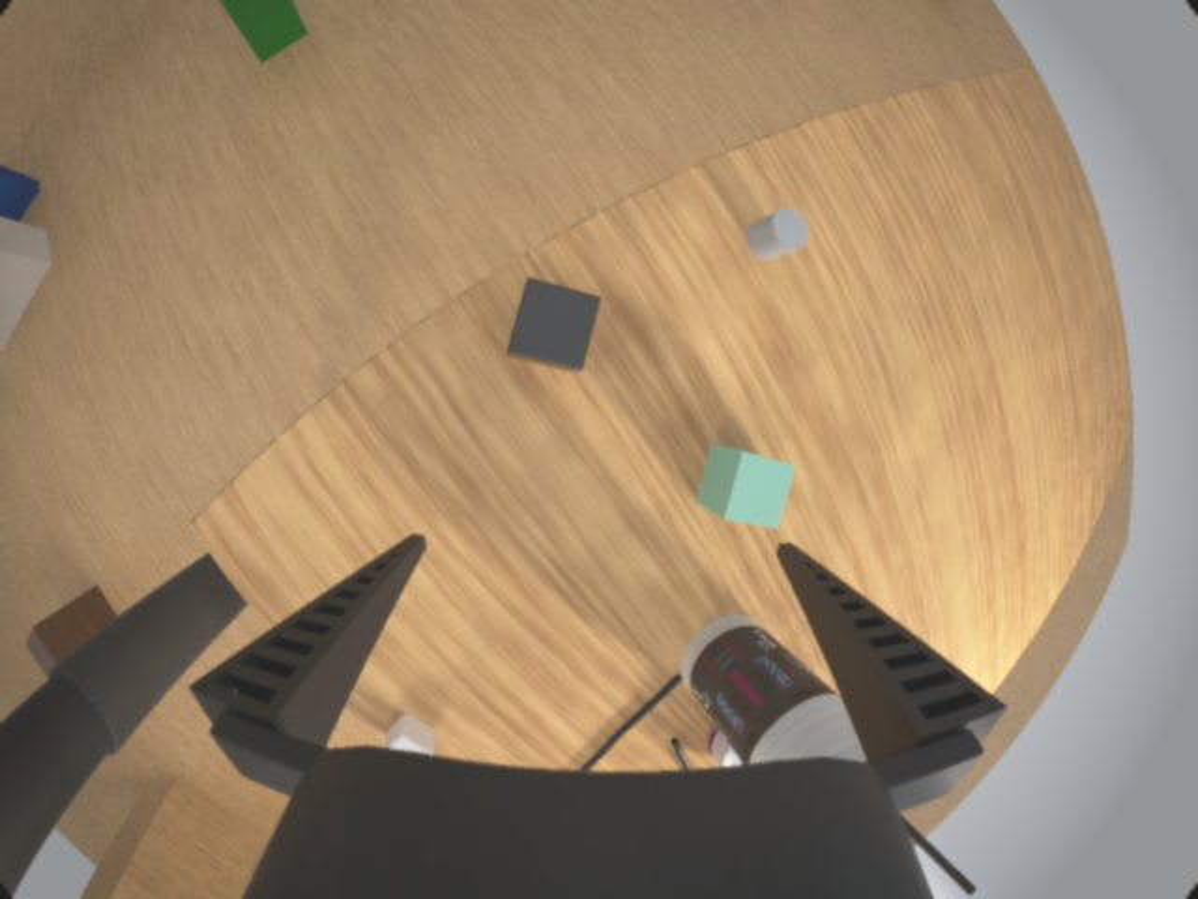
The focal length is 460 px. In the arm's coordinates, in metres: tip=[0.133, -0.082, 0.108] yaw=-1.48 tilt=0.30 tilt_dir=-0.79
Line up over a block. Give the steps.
Block: pixel (553, 326)
Where the gripper would land: (550, 471)
Gap right in the image: about -0.004 m
Gap up in the image: about 0.069 m
Image right, in the arm's axes = (cos(yaw), sin(yaw)) = (cos(-1.48), sin(-1.48)) = (0.091, -0.996)
Image up, in the arm's axes = (-sin(yaw), cos(yaw)) = (0.996, 0.091)
Move = gap right * image right + gap up * image up = -0.004 * (0.091, -0.996) + 0.069 * (0.996, 0.091) = (0.068, 0.010) m
Goal = tip + move = (0.133, -0.082) + (0.068, 0.010) = (0.201, -0.072) m
Length of the move = sqrt(0.068^2 + 0.010^2) = 0.069 m
Lined up before the move (within 0.02 m)? 0.069 >= 0.02, so no
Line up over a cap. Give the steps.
Cap: pixel (777, 235)
Where the gripper would land: (550, 471)
Gap right in the image: about 0.112 m
Gap up in the image: about 0.127 m
Image right, in the arm's axes = (cos(yaw), sin(yaw)) = (cos(-1.48), sin(-1.48)) = (0.091, -0.996)
Image up, in the arm's axes = (-sin(yaw), cos(yaw)) = (0.996, 0.091)
Move = gap right * image right + gap up * image up = 0.112 * (0.091, -0.996) + 0.127 * (0.996, 0.091) = (0.137, -0.100) m
Goal = tip + move = (0.133, -0.082) + (0.137, -0.100) = (0.270, -0.182) m
Length of the move = sqrt(0.137^2 + (-0.100)^2) = 0.170 m
Lined up before the move (within 0.02 m)? 0.170 >= 0.02, so no
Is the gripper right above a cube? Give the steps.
Cube: pixel (410, 735)
Where the gripper would land: (550, 471)
Gap right in the image: about -0.087 m
Gap up in the image: about -0.153 m
Image right, in the arm's axes = (cos(yaw), sin(yaw)) = (cos(-1.48), sin(-1.48)) = (0.091, -0.996)
Image up, in the arm's axes = (-sin(yaw), cos(yaw)) = (0.996, 0.091)
Move = gap right * image right + gap up * image up = -0.087 * (0.091, -0.996) + (-0.153) * (0.996, 0.091) = (-0.160, 0.073) m
Goal = tip + move = (0.133, -0.082) + (-0.160, 0.073) = (-0.027, -0.009) m
Length of the move = sqrt((-0.160)^2 + 0.073^2) = 0.176 m
Lined up (within 0.02 m)? 0.176 >= 0.02, so no
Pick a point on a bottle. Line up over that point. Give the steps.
Bottle: pixel (764, 695)
Where the gripper would land: (550, 471)
Gap right in the image: about 0.093 m
Gap up in the image: about -0.101 m
Image right, in the arm's axes = (cos(yaw), sin(yaw)) = (cos(-1.48), sin(-1.48)) = (0.091, -0.996)
Image up, in the arm's axes = (-sin(yaw), cos(yaw)) = (0.996, 0.091)
Move = gap right * image right + gap up * image up = 0.093 * (0.091, -0.996) + (-0.101) * (0.996, 0.091) = (-0.092, -0.102) m
Goal = tip + move = (0.133, -0.082) + (-0.092, -0.102) = (0.041, -0.184) m
Length of the move = sqrt((-0.092)^2 + (-0.102)^2) = 0.137 m
Lined up before the move (within 0.02 m)? 0.137 >= 0.02, so no
